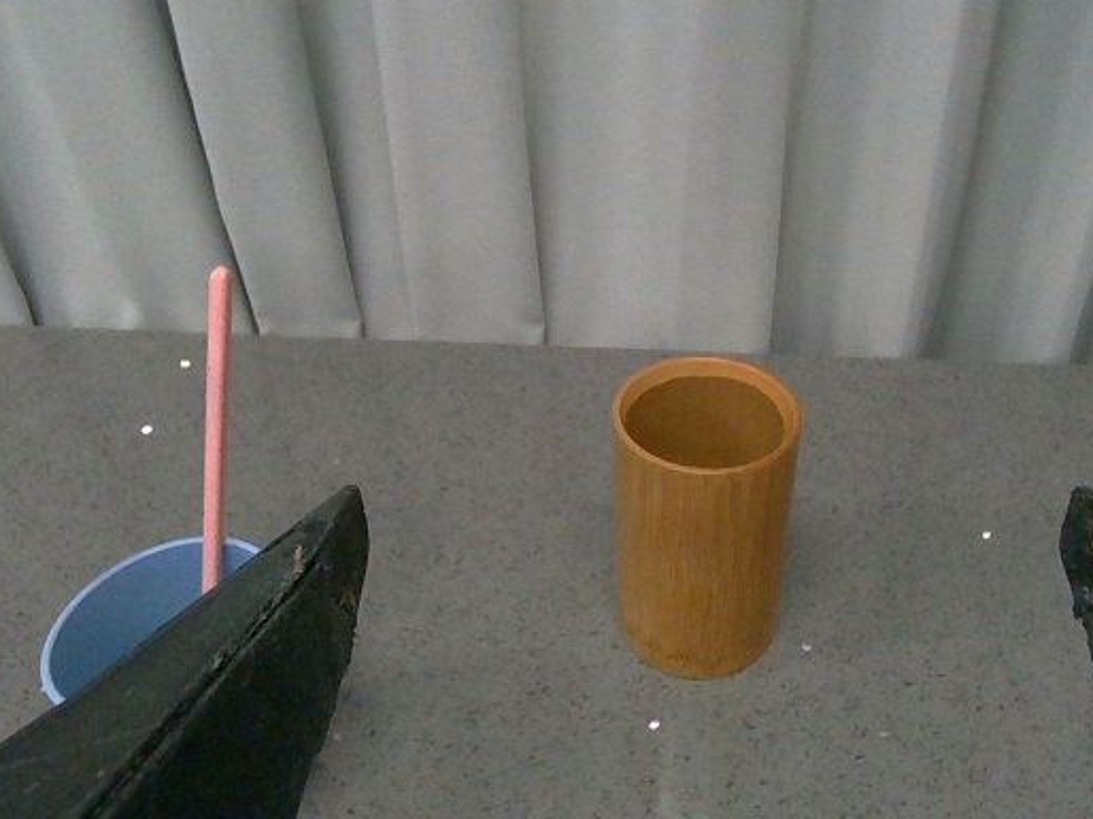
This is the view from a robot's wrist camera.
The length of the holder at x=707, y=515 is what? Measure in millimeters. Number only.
151
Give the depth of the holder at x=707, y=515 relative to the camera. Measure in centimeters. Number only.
34.1
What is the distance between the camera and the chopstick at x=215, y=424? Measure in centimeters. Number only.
27.7
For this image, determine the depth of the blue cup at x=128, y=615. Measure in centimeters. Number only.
32.2
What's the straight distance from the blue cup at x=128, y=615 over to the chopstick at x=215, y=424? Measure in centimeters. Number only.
10.7
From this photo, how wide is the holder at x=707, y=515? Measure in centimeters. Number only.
7.4
